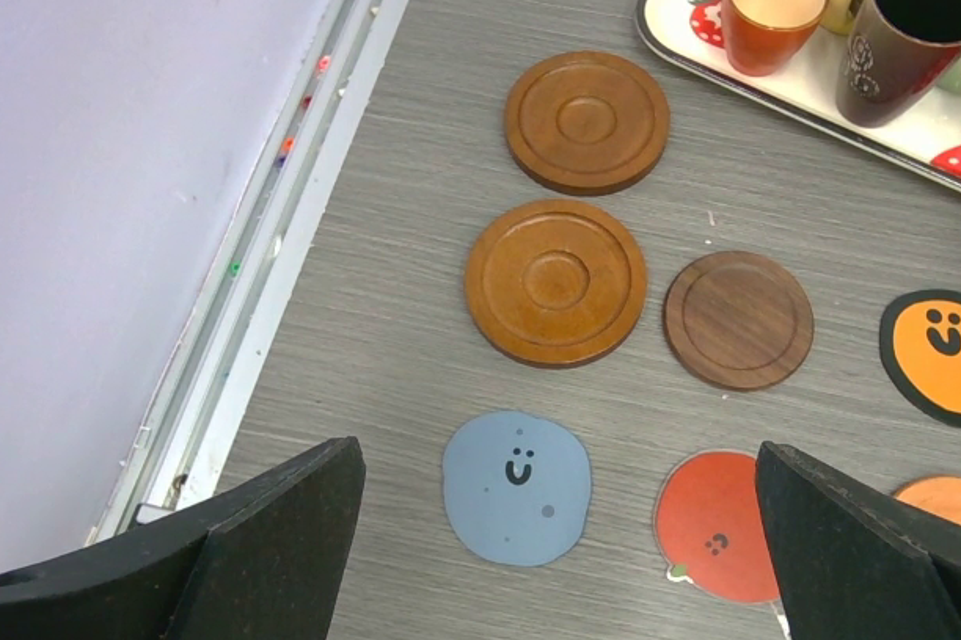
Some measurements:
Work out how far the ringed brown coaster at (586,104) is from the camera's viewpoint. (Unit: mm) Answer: Approximately 452 mm
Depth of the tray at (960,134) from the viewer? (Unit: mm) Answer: Approximately 450 mm
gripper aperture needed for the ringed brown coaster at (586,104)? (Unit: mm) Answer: Approximately 108 mm
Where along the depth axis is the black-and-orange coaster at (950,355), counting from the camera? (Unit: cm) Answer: Approximately 40.0 cm
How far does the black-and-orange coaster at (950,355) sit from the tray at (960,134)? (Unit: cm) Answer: Approximately 16.2 cm
